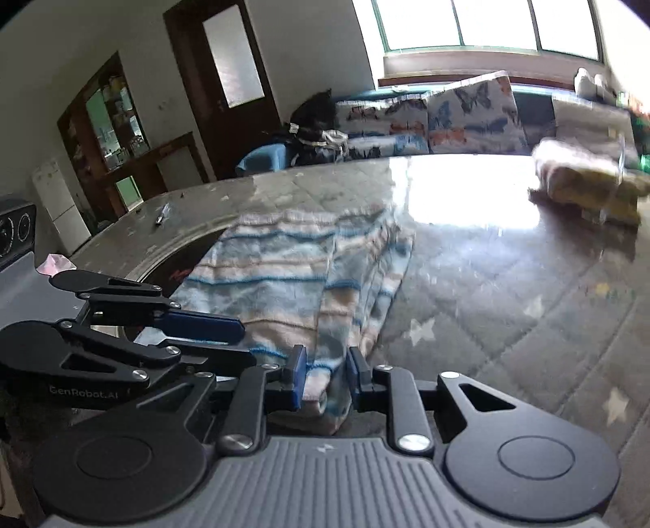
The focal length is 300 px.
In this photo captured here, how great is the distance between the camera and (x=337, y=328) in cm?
18.0

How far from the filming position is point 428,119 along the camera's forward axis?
4.958 ft

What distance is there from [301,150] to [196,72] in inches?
69.32

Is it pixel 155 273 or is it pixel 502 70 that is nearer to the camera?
pixel 155 273

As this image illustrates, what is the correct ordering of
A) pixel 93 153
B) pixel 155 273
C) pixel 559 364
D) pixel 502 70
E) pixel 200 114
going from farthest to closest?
1. pixel 93 153
2. pixel 200 114
3. pixel 502 70
4. pixel 155 273
5. pixel 559 364

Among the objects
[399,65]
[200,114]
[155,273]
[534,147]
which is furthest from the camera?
[200,114]

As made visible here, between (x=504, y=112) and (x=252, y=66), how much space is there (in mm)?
2180

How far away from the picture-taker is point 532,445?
0.147ft

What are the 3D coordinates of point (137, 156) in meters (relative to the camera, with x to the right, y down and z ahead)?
(-1.794, -1.183, 2.297)

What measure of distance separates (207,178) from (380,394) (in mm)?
3107

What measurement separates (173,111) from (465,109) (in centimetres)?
258.0

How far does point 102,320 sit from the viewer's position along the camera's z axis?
158 mm

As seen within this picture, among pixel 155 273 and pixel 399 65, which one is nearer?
pixel 155 273

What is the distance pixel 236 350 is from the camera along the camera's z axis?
0.159 meters

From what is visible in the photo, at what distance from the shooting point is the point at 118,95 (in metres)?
2.472

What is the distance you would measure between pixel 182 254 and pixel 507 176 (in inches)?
18.78

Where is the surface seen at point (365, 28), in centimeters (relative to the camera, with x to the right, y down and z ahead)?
(28.8, -179.6, 156.8)

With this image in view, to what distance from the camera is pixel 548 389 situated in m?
0.128

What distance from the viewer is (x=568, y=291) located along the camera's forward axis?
176 mm

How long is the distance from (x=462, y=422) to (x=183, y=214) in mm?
593

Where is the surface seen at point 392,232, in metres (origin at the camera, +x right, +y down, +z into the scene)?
(0.058, -0.042, 0.253)

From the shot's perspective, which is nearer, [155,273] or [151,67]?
[155,273]

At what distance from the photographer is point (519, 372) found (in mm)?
144
